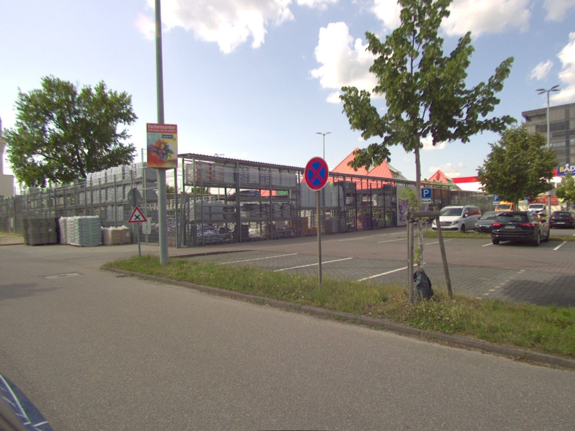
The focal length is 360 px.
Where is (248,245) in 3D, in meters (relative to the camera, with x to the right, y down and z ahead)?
(-2.06, 1.56, 19.21)

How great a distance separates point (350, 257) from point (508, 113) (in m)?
8.57

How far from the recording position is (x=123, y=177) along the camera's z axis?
23.7 meters

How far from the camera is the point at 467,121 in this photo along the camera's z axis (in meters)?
4.99

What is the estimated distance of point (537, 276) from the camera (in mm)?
8031

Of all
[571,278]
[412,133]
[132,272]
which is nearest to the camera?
[412,133]

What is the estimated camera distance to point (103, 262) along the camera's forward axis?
1307 cm

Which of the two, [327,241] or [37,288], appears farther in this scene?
[327,241]

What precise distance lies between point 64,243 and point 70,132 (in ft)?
120

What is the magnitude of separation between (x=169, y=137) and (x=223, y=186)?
32.1 feet

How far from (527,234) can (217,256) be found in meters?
12.6

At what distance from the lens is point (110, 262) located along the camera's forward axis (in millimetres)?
12984

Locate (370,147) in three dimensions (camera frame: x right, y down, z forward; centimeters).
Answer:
(134, -107, 576)

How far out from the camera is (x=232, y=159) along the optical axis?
20.6m

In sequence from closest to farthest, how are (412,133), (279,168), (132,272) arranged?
(412,133)
(132,272)
(279,168)

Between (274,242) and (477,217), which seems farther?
(477,217)

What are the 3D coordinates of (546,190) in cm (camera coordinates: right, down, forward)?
(1293, -120, 1760)

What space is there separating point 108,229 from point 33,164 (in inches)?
1639

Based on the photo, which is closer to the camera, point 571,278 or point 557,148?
point 571,278

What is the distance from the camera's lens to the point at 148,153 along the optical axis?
1008cm

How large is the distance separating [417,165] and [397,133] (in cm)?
55

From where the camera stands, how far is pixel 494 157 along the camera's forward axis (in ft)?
62.4

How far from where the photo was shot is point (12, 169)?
50.2 metres
